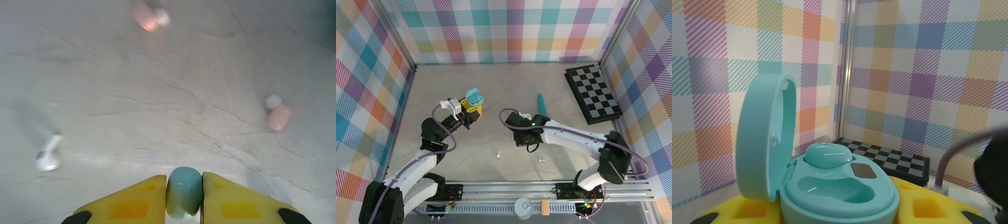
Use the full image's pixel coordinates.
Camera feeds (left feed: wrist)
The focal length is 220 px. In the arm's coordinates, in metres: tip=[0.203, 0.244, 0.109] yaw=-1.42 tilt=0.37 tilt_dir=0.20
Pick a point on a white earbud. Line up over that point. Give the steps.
White earbud: pixel (48, 156)
Spot straight below the gripper: (183, 186)
Offset right in the picture ≈ -0.117 m
Offset up in the picture ≈ -0.020 m, ignoring height (the point only appears above the landing spot because of the viewpoint)
Picture right, in the arm's axes = (cos(yaw), sin(yaw)) = (cos(-1.42), sin(-1.42)) = (0.150, -0.989)
Picture up, in the arm's axes = (-sin(yaw), cos(yaw)) = (0.989, 0.150)
Move = offset right × picture right + offset up × picture up = -0.117 × (0.150, -0.989) + (-0.020) × (0.989, 0.150) = (-0.037, 0.113) m
Goal = tip + move = (0.203, 0.244) + (-0.037, 0.113) = (0.166, 0.357) m
Distance to move = √((-0.037)² + 0.113²) = 0.119 m
Lined up before moving (within 0.02 m)? 0.119 ≥ 0.02, so no
